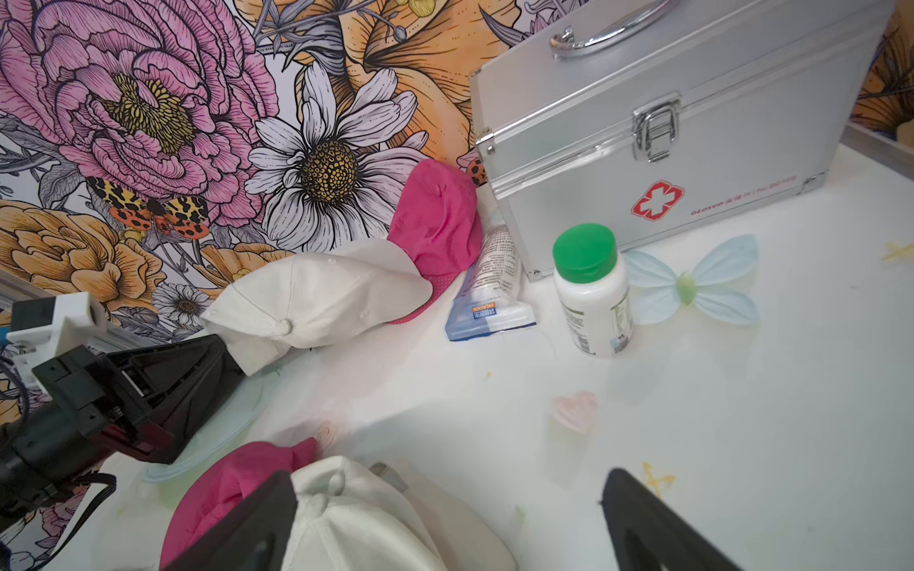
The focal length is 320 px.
Compute the distance from the fingertips to the COLORADO cap at (345, 518).
Around 5.5 inches

